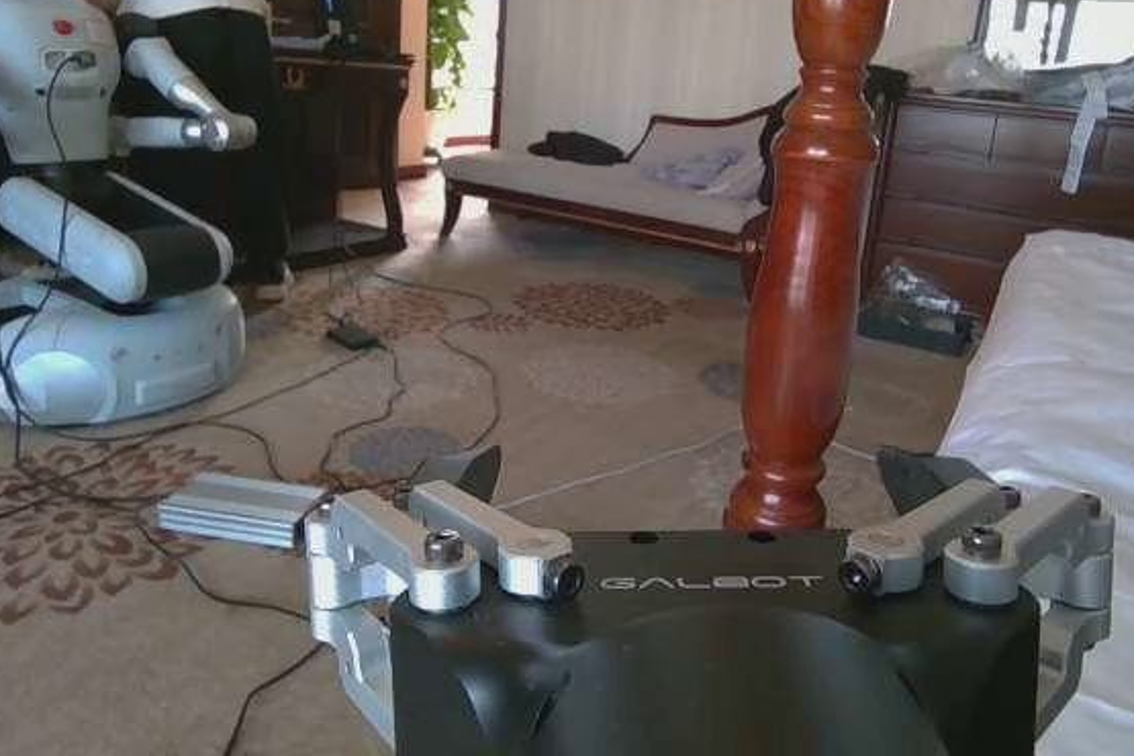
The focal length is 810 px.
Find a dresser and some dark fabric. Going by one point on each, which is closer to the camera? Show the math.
Dresser: at (969, 172), depth ≈ 298.3 cm
Dark fabric: at (579, 148), depth ≈ 399.4 cm
Compare the depths: 298.3 < 399.4
Closer: dresser
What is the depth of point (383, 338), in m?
2.419
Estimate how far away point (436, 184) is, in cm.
482.9
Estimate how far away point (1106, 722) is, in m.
0.334
